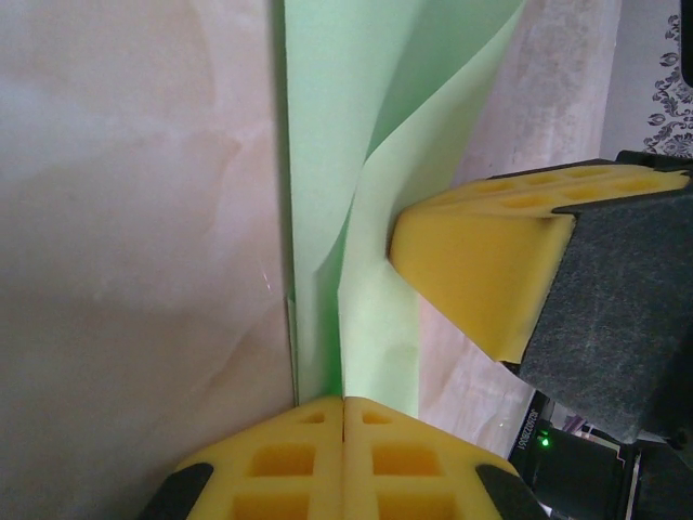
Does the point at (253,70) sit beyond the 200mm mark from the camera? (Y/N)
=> N
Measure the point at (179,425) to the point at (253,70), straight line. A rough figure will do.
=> 56mm
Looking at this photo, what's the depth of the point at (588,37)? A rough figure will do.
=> 283mm
